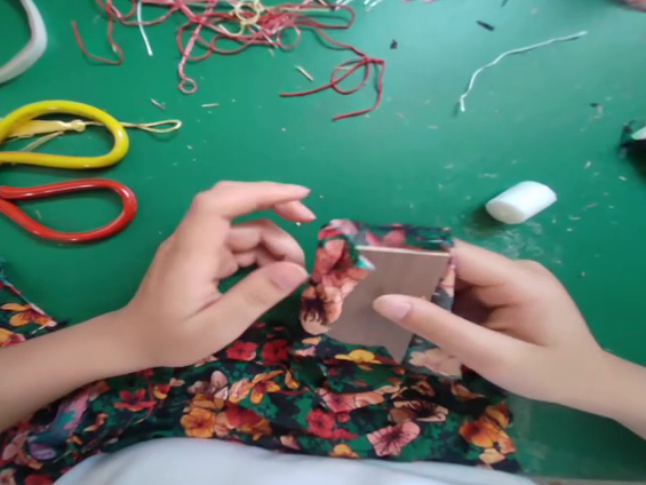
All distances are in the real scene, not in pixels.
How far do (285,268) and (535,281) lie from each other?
100 millimetres

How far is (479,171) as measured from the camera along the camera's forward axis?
0.22 m

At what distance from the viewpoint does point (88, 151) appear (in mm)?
186

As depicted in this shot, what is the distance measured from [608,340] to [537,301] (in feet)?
0.39

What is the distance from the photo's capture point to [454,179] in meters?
0.22

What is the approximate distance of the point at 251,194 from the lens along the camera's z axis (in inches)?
5.40

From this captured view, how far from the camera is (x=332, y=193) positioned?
0.690ft

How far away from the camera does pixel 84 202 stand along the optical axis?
19.1 centimetres

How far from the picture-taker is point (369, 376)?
21.8 cm

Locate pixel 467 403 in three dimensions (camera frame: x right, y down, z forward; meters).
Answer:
(0.082, 0.128, 0.240)

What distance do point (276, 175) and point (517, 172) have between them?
126 millimetres

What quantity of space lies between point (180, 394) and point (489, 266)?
0.20 metres

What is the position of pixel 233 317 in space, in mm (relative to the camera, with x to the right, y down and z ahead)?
(-38, 41, 145)

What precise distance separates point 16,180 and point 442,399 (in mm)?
307

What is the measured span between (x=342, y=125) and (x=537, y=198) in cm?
10.8

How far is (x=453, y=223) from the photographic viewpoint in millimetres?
221

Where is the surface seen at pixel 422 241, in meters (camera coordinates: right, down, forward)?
(0.037, 0.000, 0.159)

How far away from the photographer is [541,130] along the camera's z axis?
0.717 feet
